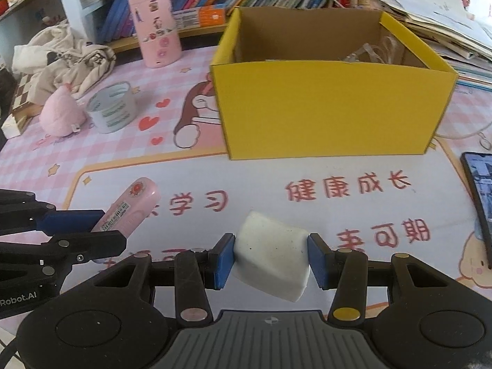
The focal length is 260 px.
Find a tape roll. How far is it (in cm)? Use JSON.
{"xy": [111, 108], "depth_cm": 31.8}
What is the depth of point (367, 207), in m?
0.245
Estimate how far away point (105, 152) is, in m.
0.318
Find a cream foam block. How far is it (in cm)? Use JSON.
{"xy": [269, 249], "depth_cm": 13.4}
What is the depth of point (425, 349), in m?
0.038
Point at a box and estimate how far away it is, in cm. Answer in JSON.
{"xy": [291, 98], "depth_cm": 22.7}
